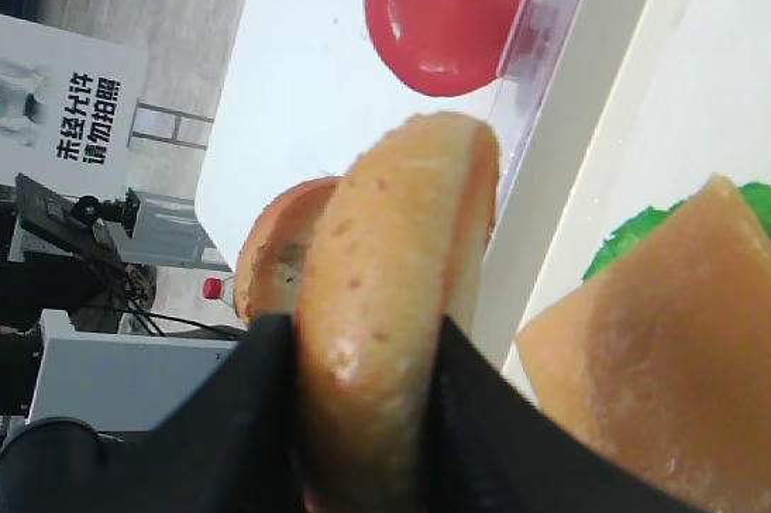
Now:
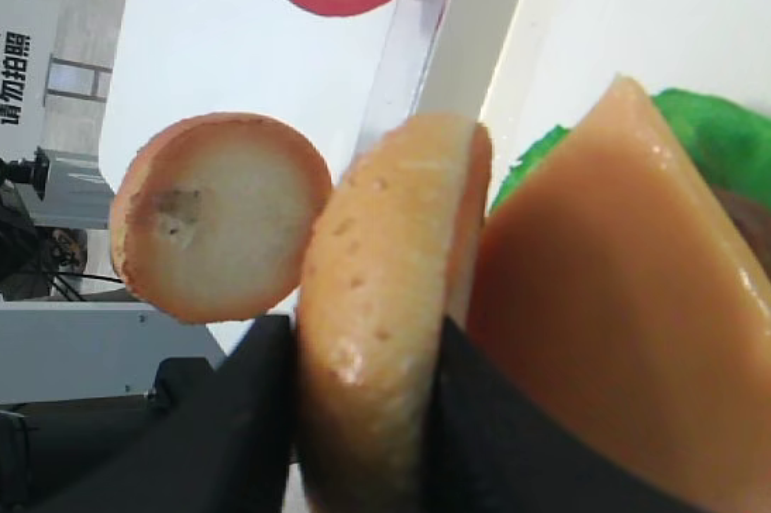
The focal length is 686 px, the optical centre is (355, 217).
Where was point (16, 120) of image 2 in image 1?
[101, 160]
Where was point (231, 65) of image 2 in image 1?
[330, 127]
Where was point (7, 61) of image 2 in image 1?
[98, 104]
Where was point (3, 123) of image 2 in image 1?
[90, 162]
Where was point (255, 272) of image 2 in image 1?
hidden
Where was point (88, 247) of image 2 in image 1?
[156, 283]
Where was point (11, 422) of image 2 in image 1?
[120, 444]
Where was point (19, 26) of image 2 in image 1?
[110, 72]
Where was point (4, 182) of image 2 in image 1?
[97, 220]
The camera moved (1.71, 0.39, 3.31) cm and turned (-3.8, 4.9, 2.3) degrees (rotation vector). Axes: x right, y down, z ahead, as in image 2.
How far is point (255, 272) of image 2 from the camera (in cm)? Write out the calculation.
In image 1: hidden, so can't triangulate
Depth ≈ 30.5 cm
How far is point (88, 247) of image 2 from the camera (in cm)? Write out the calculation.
In image 1: (156, 283)
Lens distortion: small
Corrected for the turn = (156, 283) rotated by (3.8, -4.9, -2.3) degrees = (94, 248)
Disparity in x = 94 − 88 = 6 px, too small to triangulate
Depth ≈ 342.6 cm
